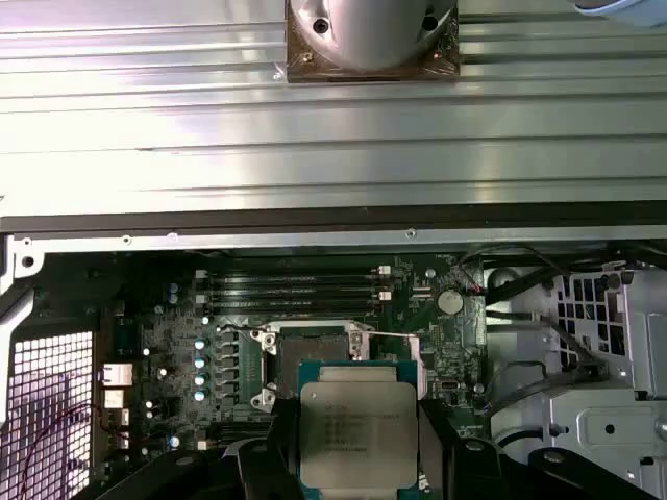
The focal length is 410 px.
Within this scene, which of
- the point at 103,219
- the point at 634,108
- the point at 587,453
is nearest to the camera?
the point at 103,219

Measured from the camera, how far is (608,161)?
372 millimetres

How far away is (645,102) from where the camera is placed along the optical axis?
0.376 m

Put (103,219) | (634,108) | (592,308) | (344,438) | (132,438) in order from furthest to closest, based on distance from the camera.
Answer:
(634,108) > (132,438) > (592,308) > (103,219) > (344,438)

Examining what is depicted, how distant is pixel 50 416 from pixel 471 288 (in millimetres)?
317

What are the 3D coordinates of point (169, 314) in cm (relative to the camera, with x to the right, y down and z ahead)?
(-13.7, 4.9, 34.4)

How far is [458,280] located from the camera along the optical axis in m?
0.342

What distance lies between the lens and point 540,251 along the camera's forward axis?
1.106 ft

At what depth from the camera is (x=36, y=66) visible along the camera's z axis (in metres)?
0.396

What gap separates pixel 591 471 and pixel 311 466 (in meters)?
0.093

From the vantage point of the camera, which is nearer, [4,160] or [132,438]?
[132,438]

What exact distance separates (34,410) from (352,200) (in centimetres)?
27.8

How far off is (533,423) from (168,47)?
0.476m

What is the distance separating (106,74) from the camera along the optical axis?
0.393 m

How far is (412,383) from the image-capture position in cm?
15.5

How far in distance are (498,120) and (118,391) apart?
0.396 metres

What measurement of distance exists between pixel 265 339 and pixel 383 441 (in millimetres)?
198

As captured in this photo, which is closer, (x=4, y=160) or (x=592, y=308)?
(x=592, y=308)

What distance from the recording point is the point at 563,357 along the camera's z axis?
1.100ft

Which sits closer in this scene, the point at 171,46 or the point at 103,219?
the point at 103,219

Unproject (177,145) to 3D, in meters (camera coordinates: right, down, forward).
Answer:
(-0.146, -0.103, 0.384)

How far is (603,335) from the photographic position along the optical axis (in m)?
0.283

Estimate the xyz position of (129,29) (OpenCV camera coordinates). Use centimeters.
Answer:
(-19.8, -22.0, 39.6)
